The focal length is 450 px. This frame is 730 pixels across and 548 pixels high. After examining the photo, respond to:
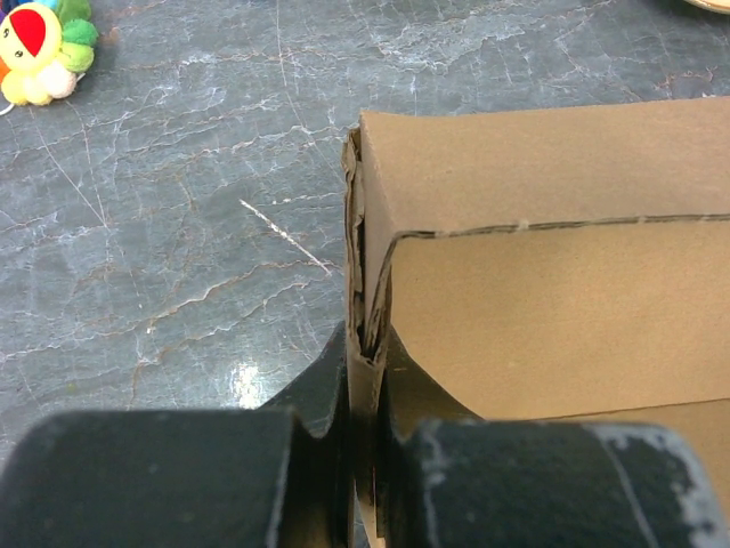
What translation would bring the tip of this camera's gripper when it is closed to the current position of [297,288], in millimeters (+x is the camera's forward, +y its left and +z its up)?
(100, 40, 12)

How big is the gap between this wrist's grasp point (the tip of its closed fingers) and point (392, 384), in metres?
0.06

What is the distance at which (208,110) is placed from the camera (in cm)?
26.6

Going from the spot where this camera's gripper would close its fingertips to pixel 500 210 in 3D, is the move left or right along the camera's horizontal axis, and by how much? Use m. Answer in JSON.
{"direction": "right", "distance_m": 0.024}

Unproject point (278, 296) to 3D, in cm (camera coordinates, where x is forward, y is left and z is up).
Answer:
(24.7, 5.1, -1.1)

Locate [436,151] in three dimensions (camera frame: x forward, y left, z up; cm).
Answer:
(9.6, -1.4, 2.7)

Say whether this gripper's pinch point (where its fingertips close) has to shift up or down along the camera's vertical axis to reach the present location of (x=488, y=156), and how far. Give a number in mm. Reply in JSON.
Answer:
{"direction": "up", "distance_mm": 44}

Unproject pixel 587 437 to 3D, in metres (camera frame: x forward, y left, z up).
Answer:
(0.033, -0.016, -0.012)

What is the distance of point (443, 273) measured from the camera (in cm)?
16.1

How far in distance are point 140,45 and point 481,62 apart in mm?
212

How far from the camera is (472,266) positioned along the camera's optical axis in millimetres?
162

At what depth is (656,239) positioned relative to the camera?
0.547ft

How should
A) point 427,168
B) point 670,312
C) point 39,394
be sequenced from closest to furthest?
point 427,168 < point 670,312 < point 39,394

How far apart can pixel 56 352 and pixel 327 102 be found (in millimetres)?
206

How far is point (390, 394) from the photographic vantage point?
0.282 feet

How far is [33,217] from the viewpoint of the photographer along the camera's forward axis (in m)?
0.25

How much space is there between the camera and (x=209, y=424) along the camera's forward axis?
0.03m

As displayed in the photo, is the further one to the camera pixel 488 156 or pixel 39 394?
pixel 39 394

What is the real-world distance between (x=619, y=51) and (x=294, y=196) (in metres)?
0.23

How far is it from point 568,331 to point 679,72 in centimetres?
22.6

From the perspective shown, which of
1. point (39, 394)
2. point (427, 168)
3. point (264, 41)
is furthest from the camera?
point (264, 41)

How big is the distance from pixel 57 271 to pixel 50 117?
3.66 inches

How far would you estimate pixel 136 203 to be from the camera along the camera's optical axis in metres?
0.25

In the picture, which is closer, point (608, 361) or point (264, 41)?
point (608, 361)

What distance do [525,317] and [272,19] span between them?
240 millimetres

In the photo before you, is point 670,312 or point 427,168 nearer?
point 427,168

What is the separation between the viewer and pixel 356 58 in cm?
27.8
